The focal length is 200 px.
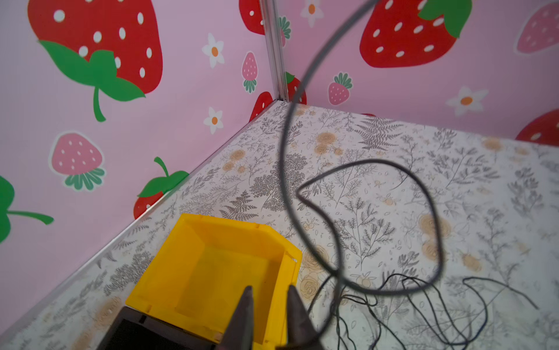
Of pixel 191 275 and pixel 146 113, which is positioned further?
pixel 146 113

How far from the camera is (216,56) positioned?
1.549ft

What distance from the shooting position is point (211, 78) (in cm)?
48.0

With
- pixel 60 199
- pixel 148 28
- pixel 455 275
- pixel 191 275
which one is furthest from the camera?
pixel 148 28

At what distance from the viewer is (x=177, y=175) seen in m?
0.486

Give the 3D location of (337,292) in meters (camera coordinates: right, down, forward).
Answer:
(0.088, 0.135, 0.259)

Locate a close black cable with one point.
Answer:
(281, 157)

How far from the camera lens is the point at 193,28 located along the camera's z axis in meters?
0.414

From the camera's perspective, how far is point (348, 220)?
12.64 inches

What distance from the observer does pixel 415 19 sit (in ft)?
1.260

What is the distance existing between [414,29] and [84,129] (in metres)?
0.642

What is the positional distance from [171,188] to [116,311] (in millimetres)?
255

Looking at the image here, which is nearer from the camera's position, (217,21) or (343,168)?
(343,168)

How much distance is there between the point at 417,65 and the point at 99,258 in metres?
0.748

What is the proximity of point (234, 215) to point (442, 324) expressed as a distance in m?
0.319

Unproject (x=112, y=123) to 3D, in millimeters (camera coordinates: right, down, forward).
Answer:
(-290, -103, 357)

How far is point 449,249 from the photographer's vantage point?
0.873 ft

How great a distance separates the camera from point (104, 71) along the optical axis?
0.328 meters
